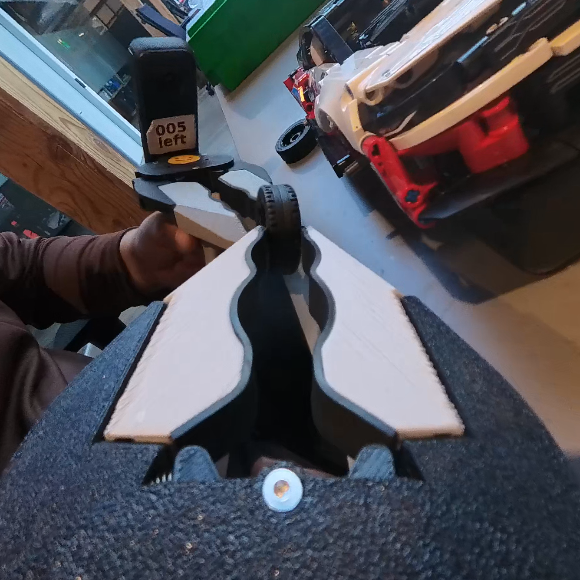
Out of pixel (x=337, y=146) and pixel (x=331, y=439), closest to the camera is pixel (x=331, y=439).
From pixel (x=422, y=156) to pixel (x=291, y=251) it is 0.063 m.
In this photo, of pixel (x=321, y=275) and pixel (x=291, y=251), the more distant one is pixel (x=291, y=251).
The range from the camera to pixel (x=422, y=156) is 0.107 m.
